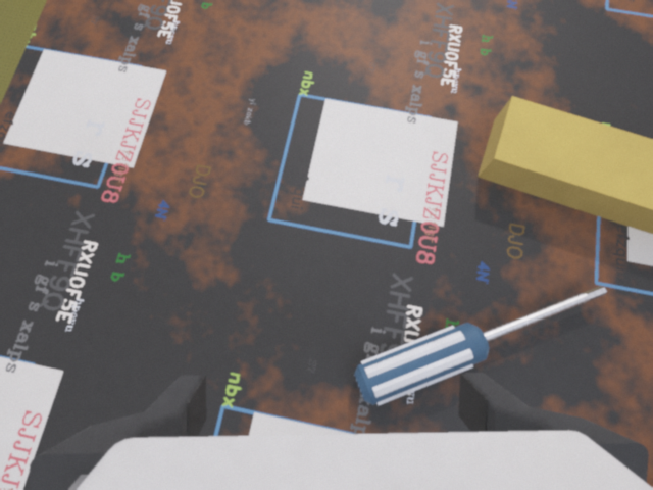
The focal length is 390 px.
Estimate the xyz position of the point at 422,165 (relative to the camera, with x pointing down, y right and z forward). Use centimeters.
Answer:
(-4.4, 5.4, 21.9)

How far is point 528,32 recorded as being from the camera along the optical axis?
240 mm

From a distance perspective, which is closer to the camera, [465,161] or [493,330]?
[493,330]

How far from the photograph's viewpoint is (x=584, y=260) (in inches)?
8.12

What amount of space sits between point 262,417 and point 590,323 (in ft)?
0.556

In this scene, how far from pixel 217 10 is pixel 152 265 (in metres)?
0.163

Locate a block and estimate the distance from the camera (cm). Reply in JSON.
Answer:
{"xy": [572, 162], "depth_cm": 19.5}

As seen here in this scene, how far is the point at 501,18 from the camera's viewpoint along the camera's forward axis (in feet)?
0.796

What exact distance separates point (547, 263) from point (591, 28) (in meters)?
0.154

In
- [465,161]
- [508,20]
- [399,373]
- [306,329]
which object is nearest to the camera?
[399,373]

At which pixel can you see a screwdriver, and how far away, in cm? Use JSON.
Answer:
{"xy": [443, 354], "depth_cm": 17.7}

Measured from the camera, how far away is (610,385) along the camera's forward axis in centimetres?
19.2

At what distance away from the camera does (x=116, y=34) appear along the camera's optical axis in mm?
241

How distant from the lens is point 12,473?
7.22 inches

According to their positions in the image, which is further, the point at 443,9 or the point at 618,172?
the point at 443,9

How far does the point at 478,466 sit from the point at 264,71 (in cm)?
22.9

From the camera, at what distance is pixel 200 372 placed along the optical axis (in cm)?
19.4

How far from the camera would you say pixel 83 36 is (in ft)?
0.789

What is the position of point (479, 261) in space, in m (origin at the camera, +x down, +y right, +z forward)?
(0.009, 0.080, 0.206)
